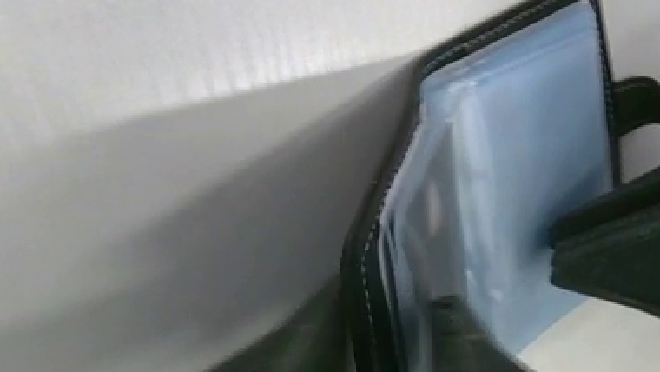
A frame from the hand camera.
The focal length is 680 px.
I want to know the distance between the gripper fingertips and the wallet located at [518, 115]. approx. 3.0 inches
